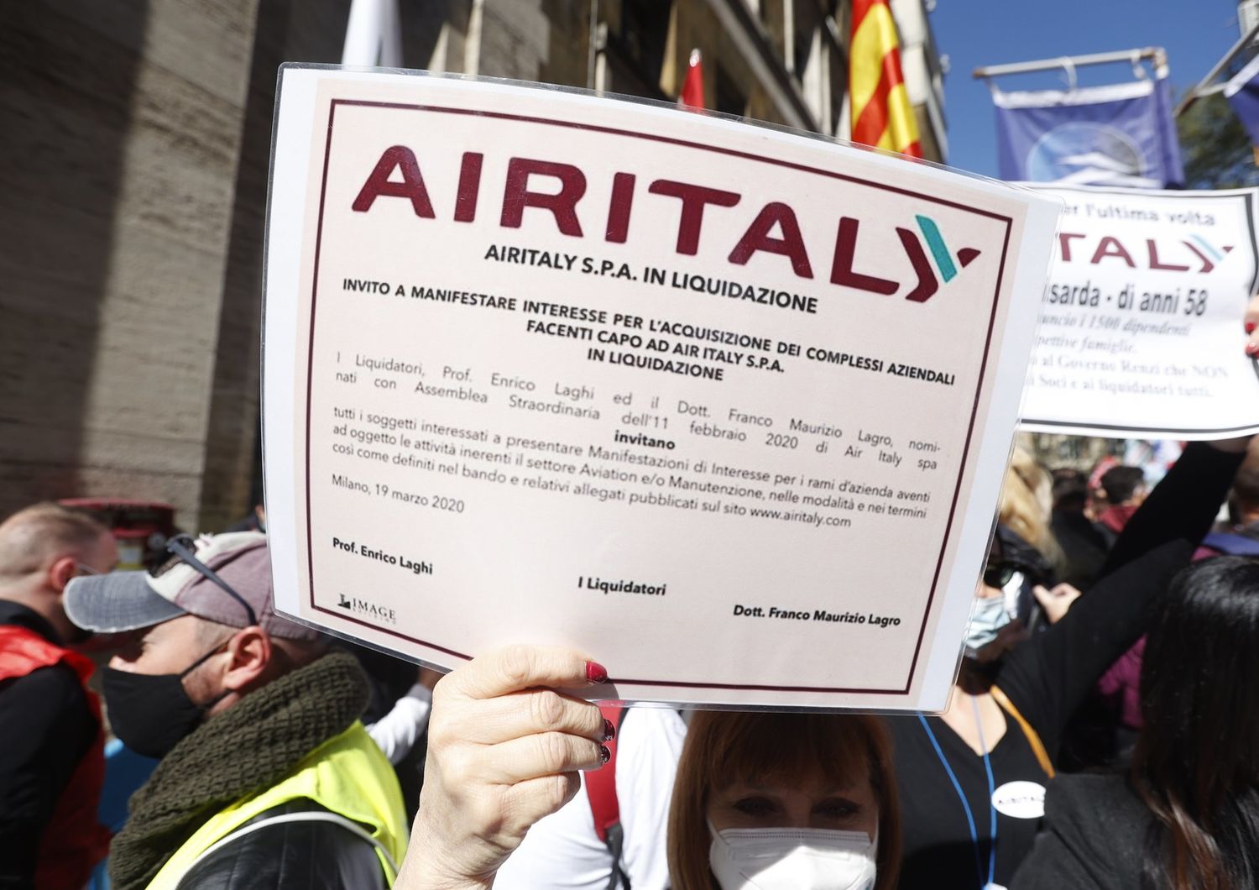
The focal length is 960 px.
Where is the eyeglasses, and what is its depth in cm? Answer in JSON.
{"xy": [189, 557], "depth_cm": 90.9}
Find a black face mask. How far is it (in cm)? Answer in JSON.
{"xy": [153, 708], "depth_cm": 86.1}
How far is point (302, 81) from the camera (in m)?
0.474
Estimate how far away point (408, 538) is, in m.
0.479
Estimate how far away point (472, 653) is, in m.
0.482
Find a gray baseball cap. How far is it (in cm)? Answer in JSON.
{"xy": [188, 592], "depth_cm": 89.3}
